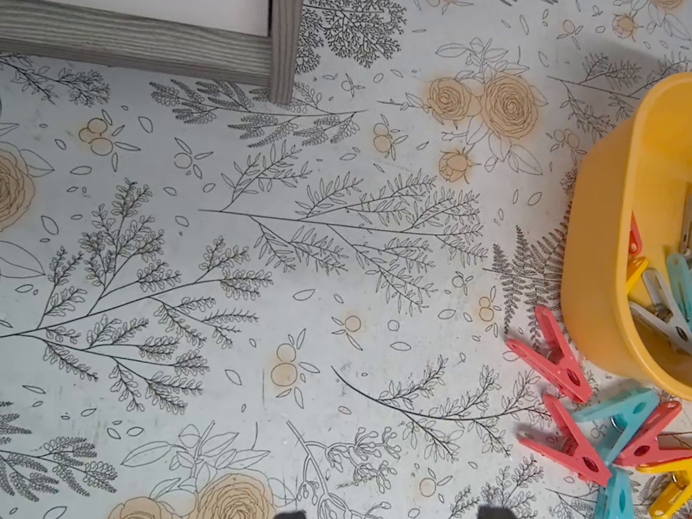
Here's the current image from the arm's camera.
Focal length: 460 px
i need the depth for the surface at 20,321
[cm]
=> Approximately 21.5 cm.
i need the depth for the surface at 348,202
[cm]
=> Approximately 25.1 cm.
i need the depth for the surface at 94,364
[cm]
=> Approximately 21.7 cm.
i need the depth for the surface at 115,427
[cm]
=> Approximately 21.5 cm.
